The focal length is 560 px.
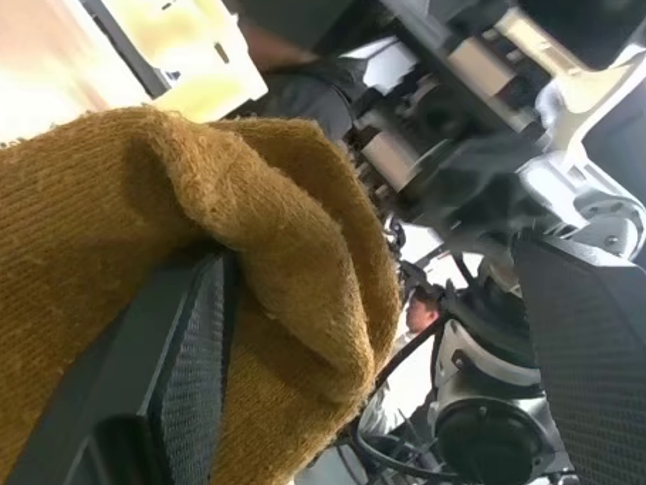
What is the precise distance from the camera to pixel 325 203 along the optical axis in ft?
0.357

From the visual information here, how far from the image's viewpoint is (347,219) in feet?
0.359

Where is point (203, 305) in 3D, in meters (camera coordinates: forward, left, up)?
(0.080, 0.017, -0.009)

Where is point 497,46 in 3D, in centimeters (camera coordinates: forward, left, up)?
(14.4, -4.6, 5.2)

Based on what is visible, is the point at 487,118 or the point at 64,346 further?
the point at 487,118

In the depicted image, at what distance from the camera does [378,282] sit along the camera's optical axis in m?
0.113

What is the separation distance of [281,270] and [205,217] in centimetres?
1.8

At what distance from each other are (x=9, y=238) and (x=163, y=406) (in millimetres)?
36

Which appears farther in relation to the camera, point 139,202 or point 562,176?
point 562,176

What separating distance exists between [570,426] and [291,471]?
50mm

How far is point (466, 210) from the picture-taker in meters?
0.150

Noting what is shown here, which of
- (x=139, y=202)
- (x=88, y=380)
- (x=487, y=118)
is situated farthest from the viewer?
(x=487, y=118)

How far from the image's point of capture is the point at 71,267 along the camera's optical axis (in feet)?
0.280

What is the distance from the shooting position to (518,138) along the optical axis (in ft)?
0.458

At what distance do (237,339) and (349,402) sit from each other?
2.4 cm

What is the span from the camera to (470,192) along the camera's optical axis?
5.67 inches

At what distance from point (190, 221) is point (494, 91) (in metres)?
0.091

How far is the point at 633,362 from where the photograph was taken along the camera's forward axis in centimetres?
6.6

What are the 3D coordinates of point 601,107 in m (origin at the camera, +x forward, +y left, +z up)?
(0.162, -0.082, 0.040)

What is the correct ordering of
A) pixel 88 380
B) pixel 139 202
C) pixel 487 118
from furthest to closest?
pixel 487 118 > pixel 139 202 > pixel 88 380

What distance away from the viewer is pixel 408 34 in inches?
5.93

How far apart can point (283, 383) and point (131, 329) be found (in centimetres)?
4.1

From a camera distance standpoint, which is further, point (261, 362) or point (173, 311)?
point (261, 362)
